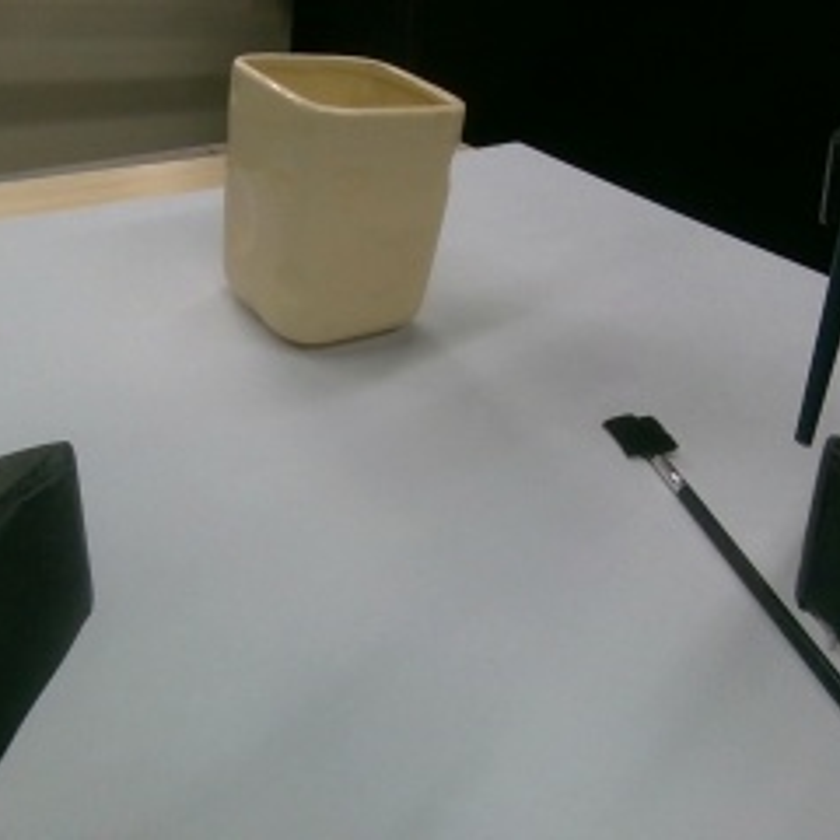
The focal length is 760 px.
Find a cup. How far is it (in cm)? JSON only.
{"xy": [344, 131], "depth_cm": 28.9}
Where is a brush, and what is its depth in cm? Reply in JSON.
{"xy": [638, 432], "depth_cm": 33.7}
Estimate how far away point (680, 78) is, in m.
0.929
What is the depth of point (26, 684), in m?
0.075
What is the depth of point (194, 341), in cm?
34.3
